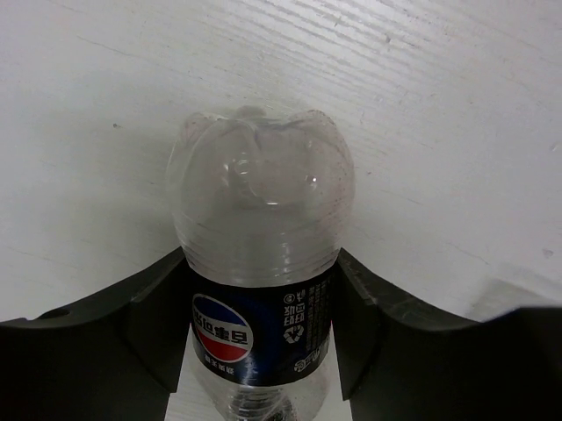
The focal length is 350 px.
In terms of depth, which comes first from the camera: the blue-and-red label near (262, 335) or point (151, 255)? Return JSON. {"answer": "blue-and-red label near (262, 335)"}
